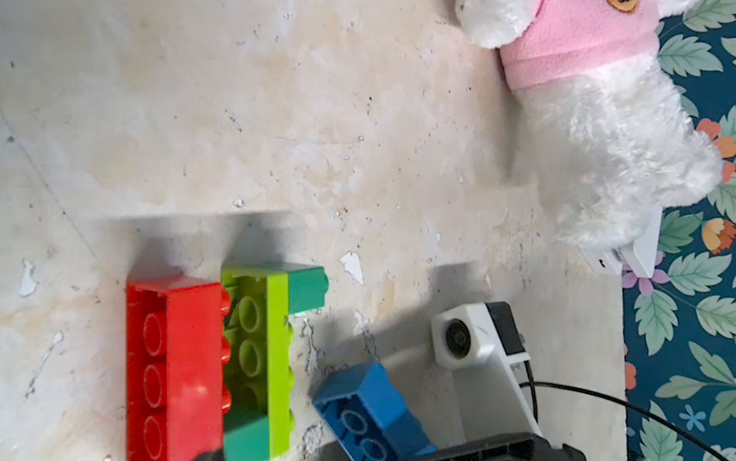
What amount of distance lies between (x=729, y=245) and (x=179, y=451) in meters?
0.646

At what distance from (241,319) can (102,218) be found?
0.060 meters

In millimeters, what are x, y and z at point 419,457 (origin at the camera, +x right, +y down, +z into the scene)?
(23, 93, 240)

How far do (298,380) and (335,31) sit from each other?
0.527ft

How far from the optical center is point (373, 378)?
252mm

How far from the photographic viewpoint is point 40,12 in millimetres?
165

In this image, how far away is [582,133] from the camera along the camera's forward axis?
1.085 ft

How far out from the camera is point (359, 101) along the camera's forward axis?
10.79 inches

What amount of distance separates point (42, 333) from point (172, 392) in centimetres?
4.5

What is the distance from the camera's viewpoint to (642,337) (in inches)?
26.80

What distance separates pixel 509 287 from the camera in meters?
0.405

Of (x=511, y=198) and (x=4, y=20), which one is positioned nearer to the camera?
(x=4, y=20)

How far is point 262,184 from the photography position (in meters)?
0.231

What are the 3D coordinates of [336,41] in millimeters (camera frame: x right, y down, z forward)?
(-16, -91, 259)

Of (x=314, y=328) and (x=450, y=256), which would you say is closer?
(x=314, y=328)

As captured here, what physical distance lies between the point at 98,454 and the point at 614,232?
286 mm

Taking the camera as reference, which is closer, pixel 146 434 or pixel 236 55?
pixel 146 434

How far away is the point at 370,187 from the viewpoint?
0.283 meters

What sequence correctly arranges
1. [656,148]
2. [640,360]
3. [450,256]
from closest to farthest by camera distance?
[450,256], [656,148], [640,360]

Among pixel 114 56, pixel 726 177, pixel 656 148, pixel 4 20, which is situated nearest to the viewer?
pixel 4 20

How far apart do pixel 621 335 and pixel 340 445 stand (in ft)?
1.508

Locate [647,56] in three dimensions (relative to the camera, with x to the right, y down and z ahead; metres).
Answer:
(0.201, -0.117, 0.357)

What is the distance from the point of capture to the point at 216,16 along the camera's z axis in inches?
8.30
